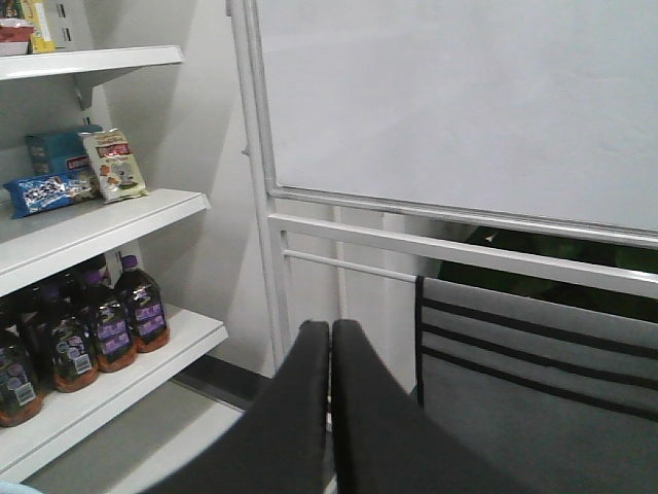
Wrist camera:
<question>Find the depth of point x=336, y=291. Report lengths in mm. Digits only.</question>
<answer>1218</answer>
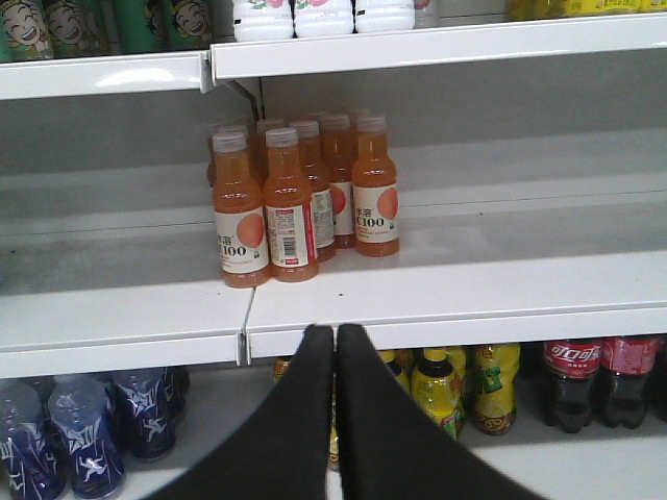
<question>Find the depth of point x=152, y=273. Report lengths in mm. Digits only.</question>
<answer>741</answer>
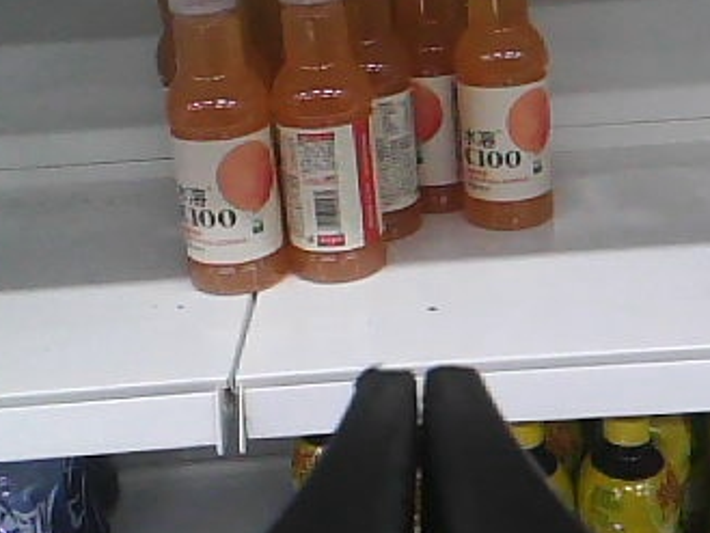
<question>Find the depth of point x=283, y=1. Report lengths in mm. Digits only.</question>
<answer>629</answer>
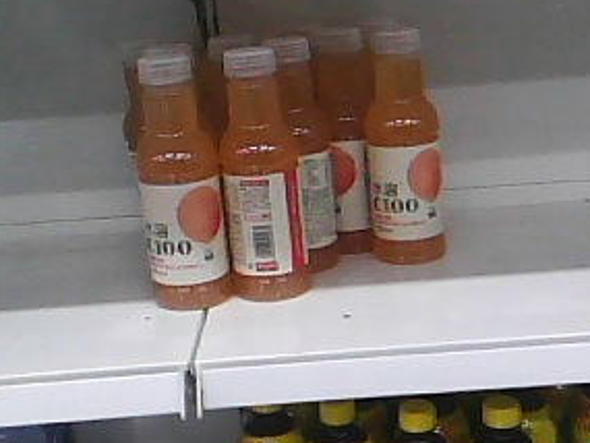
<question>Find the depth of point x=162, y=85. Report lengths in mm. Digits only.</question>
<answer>784</answer>
